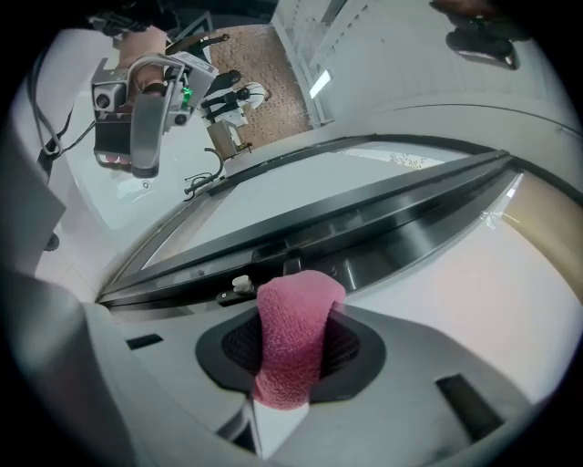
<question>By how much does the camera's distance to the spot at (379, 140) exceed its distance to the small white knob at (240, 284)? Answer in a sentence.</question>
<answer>It's 122 cm deeper.</answer>
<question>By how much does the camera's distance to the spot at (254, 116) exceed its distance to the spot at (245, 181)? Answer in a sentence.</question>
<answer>It's 118 cm deeper.</answer>
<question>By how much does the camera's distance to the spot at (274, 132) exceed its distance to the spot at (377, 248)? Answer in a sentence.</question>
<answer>It's 275 cm deeper.</answer>
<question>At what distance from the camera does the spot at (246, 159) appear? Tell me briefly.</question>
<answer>Maybe 223 cm.</answer>
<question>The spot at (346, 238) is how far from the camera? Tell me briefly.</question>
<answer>Estimated at 20 cm.</answer>
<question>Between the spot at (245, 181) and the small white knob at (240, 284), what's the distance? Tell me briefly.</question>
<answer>152 cm</answer>
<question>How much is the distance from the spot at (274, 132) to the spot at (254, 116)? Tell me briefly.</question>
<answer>63 cm</answer>
